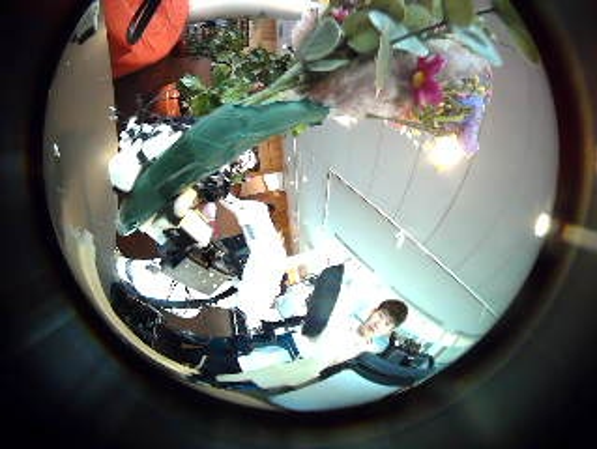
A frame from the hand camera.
**Quick one: the surface at column 332, row 234 or the surface at column 242, row 90, which is farther out from the camera?**
The surface at column 332, row 234.

**Distance of the surface at column 407, row 219 from the lens?**
1.63 m.

**So is the surface at column 399, row 210 further from the camera than 0.7 m, would you say?**
Yes.

**distance from camera to the surface at column 244, row 246?**
2.57 m.

